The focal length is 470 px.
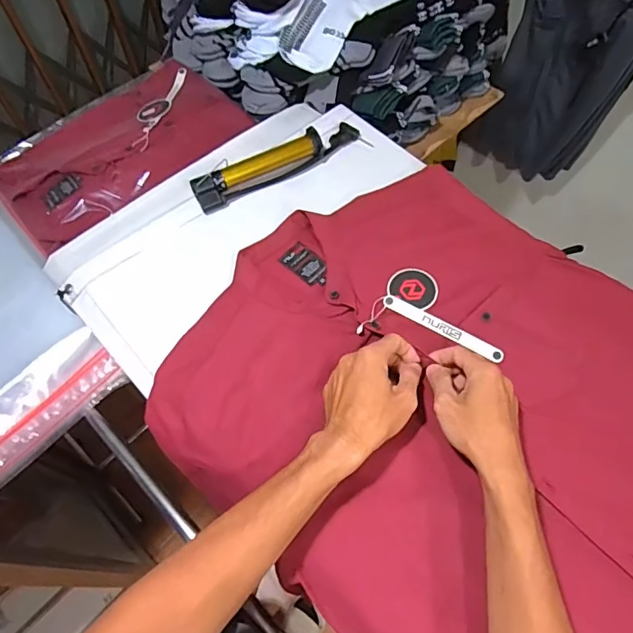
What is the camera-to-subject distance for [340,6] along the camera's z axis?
729 millimetres

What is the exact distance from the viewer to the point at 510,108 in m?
1.280

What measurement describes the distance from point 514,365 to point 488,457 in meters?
0.154

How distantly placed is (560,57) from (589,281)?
82.1 centimetres

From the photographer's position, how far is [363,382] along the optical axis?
0.440m

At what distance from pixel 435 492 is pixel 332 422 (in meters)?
0.122

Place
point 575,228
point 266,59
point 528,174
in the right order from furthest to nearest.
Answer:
point 575,228
point 528,174
point 266,59

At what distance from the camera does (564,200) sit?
4.910ft

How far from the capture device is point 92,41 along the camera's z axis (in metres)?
1.463

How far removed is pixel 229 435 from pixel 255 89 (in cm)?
53.5

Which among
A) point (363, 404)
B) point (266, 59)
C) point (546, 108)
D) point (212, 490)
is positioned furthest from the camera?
point (546, 108)

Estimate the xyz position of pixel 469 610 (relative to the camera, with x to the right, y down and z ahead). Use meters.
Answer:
(0.130, 0.250, 0.400)

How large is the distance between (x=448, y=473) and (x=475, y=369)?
0.106m

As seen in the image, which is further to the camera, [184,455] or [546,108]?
[546,108]

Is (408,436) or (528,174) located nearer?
(408,436)

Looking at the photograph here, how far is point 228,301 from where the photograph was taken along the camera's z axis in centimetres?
54.6

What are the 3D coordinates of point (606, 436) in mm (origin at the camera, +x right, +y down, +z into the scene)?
(302, 125, 490)

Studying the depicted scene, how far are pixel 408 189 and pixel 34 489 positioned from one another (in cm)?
125.9

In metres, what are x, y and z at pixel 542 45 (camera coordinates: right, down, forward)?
(0.532, -0.638, 1.107)

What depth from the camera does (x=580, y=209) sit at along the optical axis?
1474 mm

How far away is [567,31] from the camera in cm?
104.6

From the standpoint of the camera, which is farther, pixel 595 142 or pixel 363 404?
pixel 595 142

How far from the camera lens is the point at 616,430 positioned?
1.605 ft
